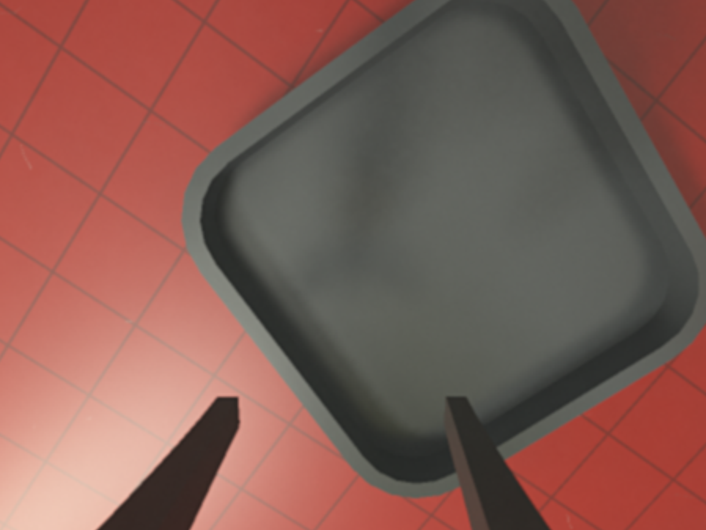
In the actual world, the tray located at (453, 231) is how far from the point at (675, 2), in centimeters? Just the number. 13.4
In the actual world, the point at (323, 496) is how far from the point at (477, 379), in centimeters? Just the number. 10.1
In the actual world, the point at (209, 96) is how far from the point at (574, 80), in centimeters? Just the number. 15.7
